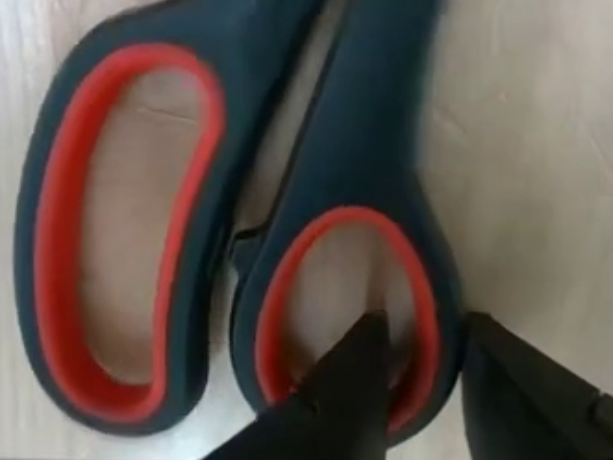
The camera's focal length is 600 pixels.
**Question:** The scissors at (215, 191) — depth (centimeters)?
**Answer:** The scissors at (215, 191) sits about 8.2 centimeters away.

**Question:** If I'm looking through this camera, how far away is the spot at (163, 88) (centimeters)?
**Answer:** Approximately 8.1 centimeters.

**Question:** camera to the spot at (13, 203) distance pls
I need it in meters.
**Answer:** About 0.092 meters.

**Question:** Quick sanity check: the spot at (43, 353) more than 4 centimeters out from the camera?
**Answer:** yes

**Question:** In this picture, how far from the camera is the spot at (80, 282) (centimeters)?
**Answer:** The spot at (80, 282) sits about 9.3 centimeters away.

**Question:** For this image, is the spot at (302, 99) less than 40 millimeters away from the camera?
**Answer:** no

